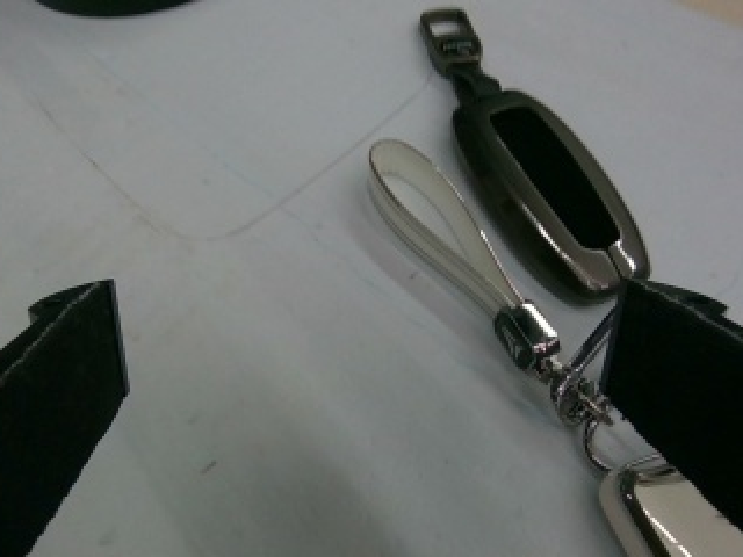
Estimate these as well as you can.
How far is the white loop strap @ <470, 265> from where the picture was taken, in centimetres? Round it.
15cm or so.
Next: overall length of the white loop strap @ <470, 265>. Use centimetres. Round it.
It's about 7cm long.
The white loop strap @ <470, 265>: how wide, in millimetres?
I'd say 20mm.
